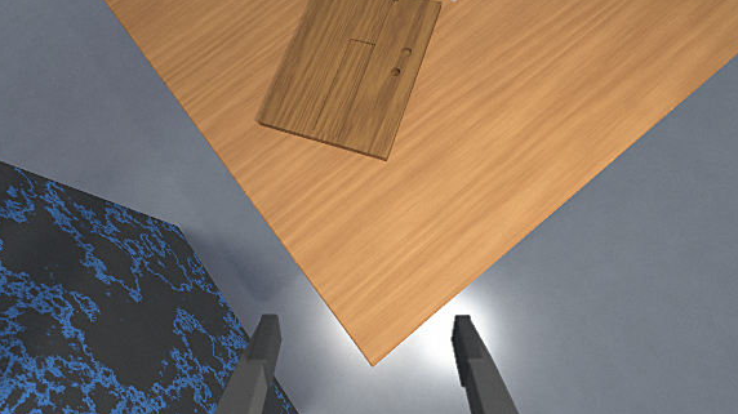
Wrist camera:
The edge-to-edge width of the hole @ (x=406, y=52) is 0.5 in.
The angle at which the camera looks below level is 74°.
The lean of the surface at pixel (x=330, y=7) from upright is 90°.
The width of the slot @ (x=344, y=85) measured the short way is 1.3 in.
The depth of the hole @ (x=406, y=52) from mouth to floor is 0.2 in.
